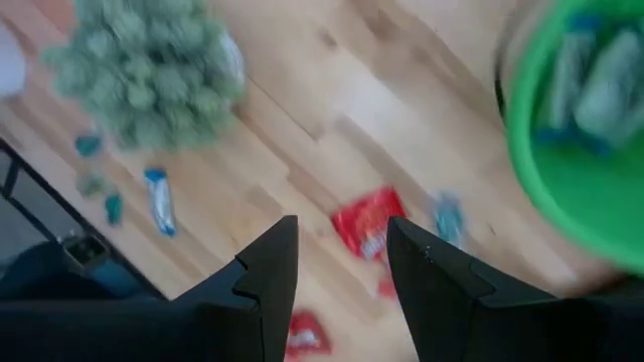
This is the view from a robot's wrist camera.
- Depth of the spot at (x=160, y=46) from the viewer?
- Roughly 23.4 centimetres from the viewpoint.
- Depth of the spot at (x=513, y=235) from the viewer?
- Roughly 30.6 centimetres from the viewpoint.
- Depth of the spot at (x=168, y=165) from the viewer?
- Roughly 41.3 centimetres from the viewpoint.
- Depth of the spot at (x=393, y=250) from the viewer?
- Roughly 9.8 centimetres from the viewpoint.
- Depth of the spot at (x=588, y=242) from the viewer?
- Roughly 16.5 centimetres from the viewpoint.
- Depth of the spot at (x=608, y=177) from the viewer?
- Roughly 22.6 centimetres from the viewpoint.
